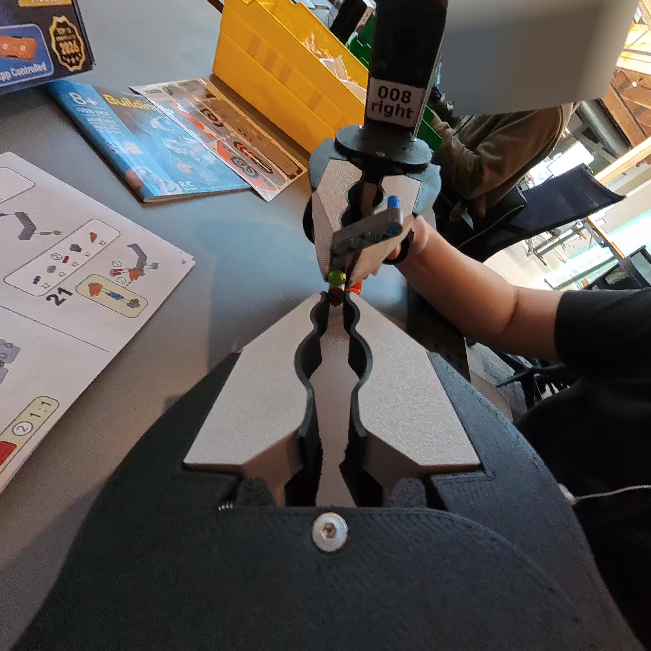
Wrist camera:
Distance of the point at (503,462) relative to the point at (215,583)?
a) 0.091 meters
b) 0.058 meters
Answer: b
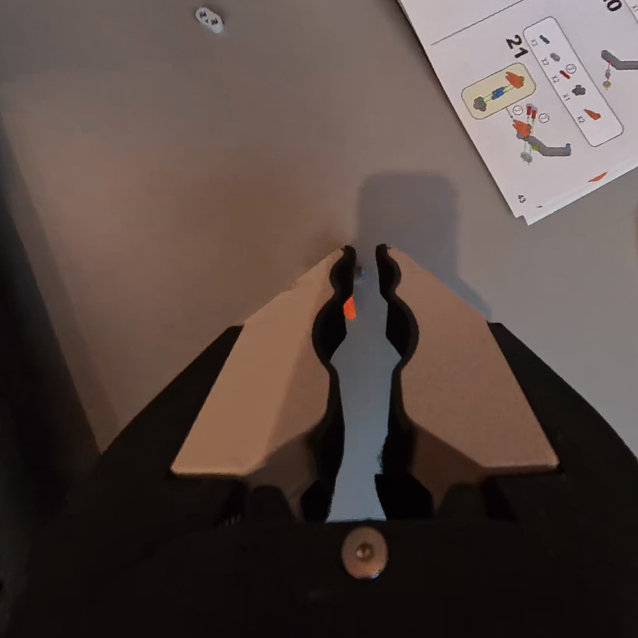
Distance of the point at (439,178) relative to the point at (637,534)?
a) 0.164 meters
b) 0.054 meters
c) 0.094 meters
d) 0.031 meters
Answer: a
